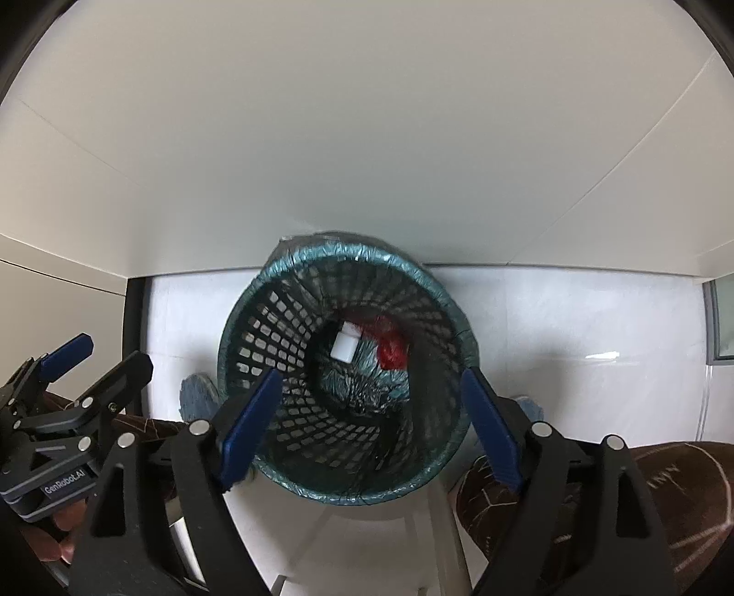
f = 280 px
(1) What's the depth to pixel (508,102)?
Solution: Around 110 millimeters.
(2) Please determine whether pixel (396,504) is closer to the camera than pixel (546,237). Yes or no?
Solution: No.
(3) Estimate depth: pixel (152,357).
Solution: Around 575 millimeters.
